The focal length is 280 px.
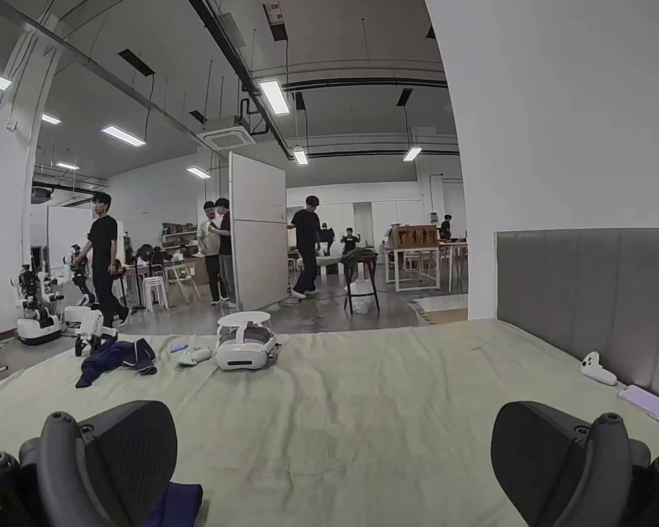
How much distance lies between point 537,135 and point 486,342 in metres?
0.771

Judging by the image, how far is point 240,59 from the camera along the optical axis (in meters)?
3.350

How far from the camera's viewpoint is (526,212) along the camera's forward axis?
912mm

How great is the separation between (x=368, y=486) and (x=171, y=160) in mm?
9511

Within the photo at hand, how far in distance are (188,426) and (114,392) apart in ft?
1.051

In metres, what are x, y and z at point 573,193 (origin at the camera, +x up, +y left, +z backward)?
(0.224, -0.751, -0.626)

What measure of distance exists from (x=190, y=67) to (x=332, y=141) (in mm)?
4444

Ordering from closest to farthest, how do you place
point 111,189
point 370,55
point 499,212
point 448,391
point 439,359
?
1. point 448,391
2. point 439,359
3. point 499,212
4. point 370,55
5. point 111,189

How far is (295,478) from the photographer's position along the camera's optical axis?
351 millimetres

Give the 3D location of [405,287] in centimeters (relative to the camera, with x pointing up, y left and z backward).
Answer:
(-40.4, -128.5, -460.1)

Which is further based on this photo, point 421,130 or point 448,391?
point 421,130

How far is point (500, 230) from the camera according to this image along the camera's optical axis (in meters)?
1.134

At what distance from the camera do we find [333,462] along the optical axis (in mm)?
386

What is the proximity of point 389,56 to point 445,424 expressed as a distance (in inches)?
267.60

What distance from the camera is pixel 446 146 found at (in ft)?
24.459

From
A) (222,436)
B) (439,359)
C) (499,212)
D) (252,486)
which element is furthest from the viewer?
(499,212)

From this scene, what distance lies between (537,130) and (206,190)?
26.936ft

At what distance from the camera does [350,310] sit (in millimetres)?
3462

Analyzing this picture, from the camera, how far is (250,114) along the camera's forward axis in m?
5.255

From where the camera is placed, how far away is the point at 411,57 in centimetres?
499.1

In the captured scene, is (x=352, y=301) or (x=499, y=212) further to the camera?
(x=352, y=301)

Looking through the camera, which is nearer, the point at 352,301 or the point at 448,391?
the point at 448,391

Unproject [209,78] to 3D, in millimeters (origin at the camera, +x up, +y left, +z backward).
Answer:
(4380, 2834, -5276)
